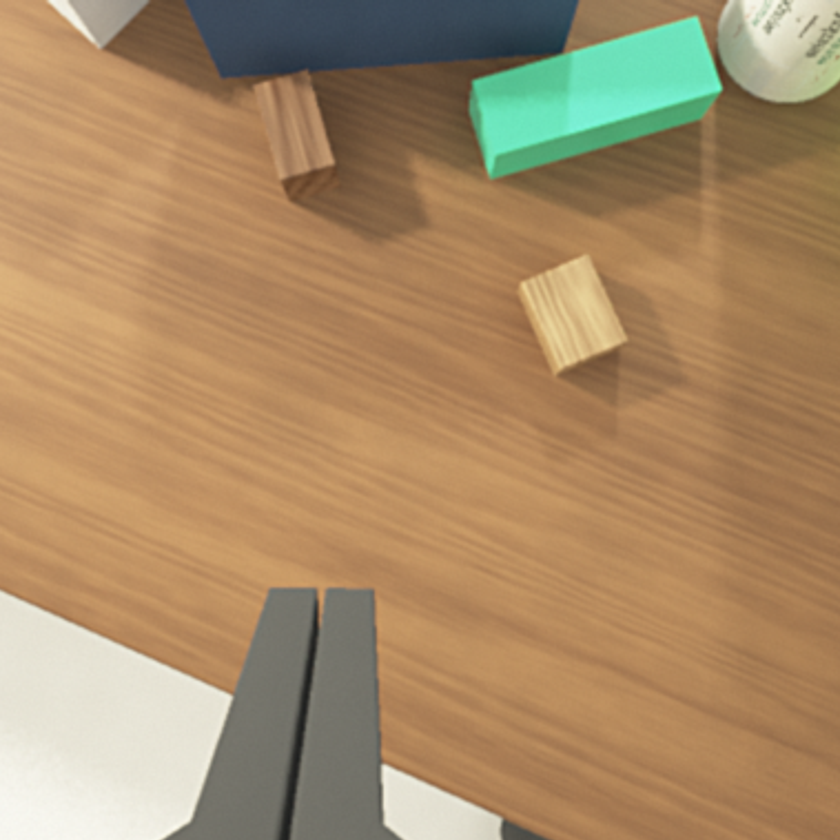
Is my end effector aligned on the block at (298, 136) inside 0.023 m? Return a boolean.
false
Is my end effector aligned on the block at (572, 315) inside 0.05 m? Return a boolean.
false
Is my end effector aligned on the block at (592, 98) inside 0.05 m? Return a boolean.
false
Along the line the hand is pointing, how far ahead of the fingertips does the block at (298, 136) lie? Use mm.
314 mm
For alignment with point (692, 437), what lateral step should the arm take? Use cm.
15.0 cm to the right
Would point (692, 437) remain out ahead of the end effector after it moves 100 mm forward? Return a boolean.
true
